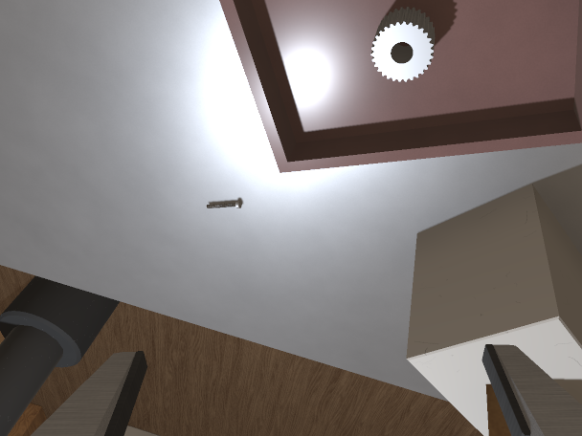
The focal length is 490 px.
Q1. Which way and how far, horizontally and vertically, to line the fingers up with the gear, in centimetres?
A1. 4.5 centimeters right / 5.5 centimeters up

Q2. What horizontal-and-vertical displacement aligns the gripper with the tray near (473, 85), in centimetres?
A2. 8.4 centimeters right / 3.8 centimeters up

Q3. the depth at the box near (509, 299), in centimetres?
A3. around 23.5 centimeters

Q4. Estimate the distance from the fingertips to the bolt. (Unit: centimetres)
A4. around 20.9 centimeters

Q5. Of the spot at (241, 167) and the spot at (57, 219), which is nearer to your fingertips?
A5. the spot at (241, 167)

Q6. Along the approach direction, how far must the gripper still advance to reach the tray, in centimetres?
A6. around 14.5 centimeters

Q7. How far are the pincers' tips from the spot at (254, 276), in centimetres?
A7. around 24.8 centimeters

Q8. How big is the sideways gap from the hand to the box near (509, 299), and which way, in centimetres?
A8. 9.5 centimeters right

